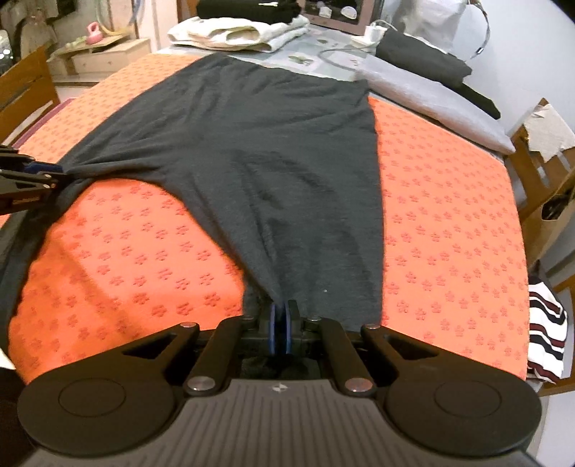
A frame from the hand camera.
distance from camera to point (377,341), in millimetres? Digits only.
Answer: 77
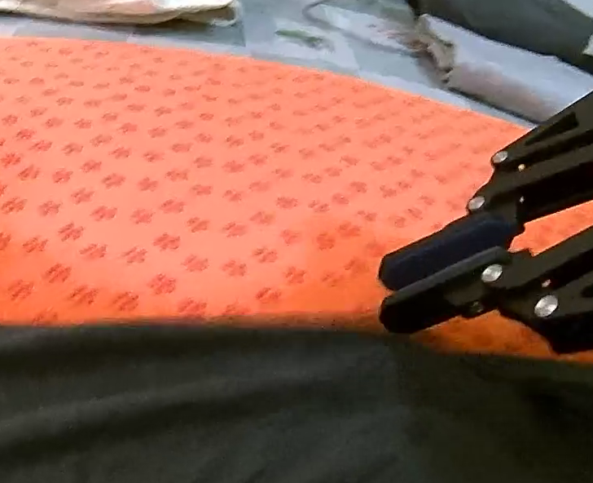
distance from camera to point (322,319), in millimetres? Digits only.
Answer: 263
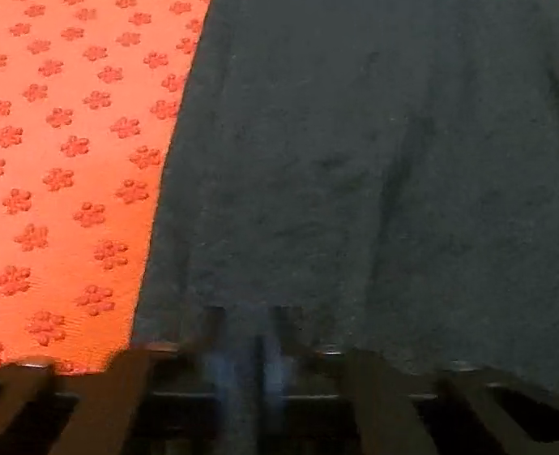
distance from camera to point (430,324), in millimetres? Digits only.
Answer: 174
